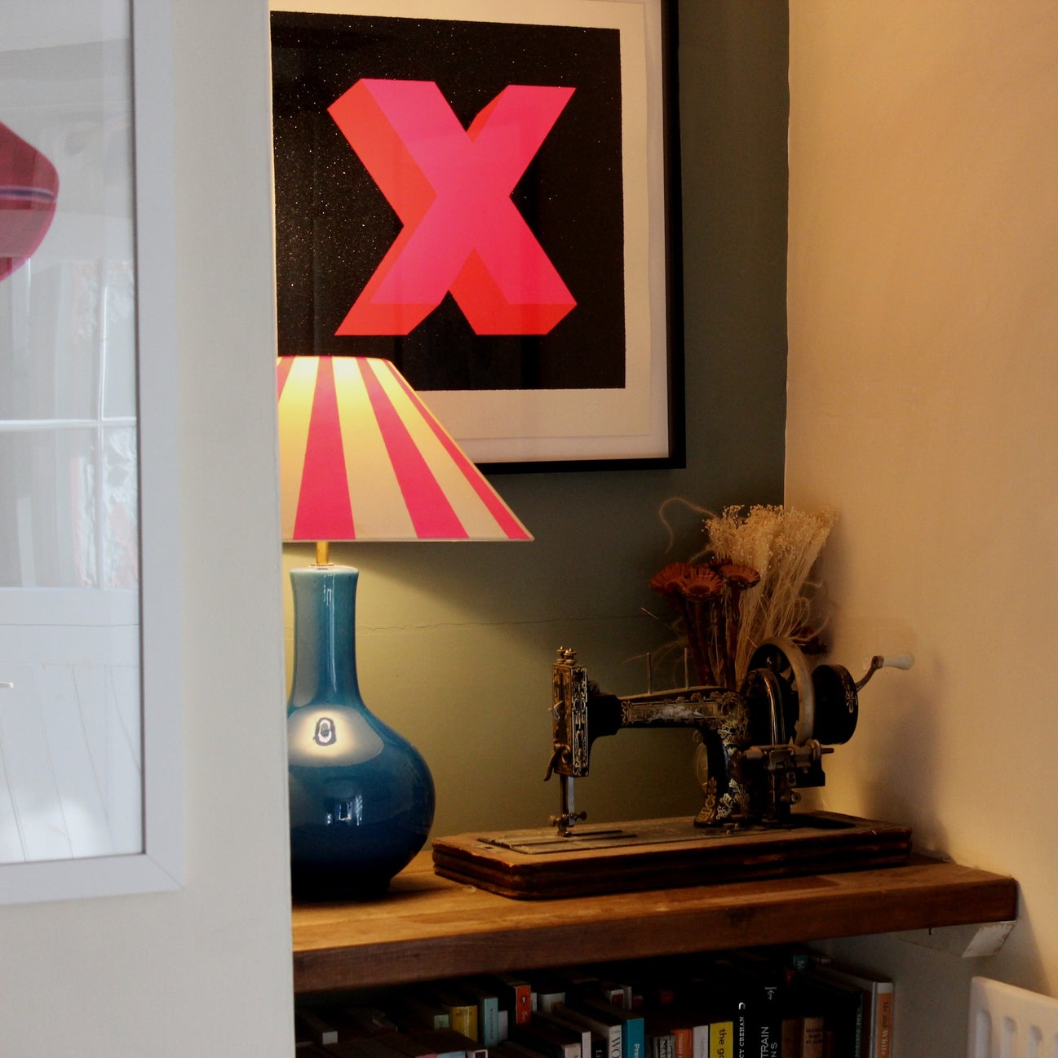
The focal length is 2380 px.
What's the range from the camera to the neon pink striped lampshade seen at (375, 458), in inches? 87.8
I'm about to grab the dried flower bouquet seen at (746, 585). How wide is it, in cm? 20.7
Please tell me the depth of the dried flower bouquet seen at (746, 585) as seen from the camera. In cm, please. 261.9
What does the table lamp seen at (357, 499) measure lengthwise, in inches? 19.9
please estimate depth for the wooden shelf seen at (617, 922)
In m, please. 2.186
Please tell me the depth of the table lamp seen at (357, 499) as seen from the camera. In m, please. 2.194
